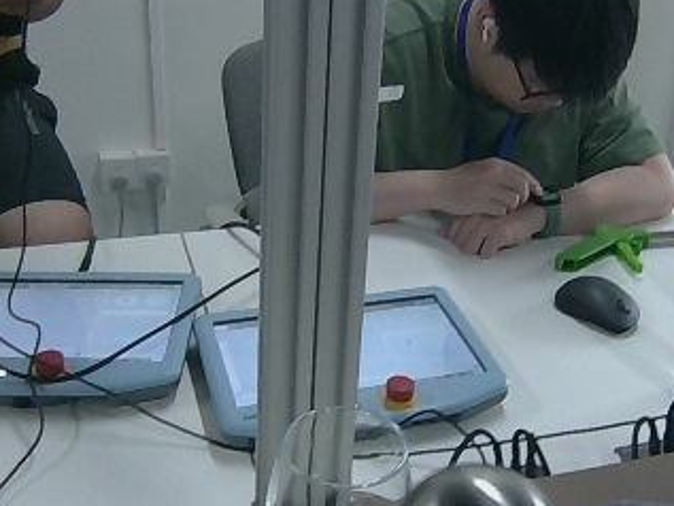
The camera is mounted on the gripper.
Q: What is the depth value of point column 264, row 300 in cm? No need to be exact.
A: Estimated at 60cm.
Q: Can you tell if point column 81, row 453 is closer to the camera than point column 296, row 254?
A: No
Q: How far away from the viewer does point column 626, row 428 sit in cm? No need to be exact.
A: It's 102cm away.
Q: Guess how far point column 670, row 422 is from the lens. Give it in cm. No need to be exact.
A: It's about 98cm away.
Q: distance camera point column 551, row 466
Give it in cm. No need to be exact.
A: Point column 551, row 466 sits about 95cm away.
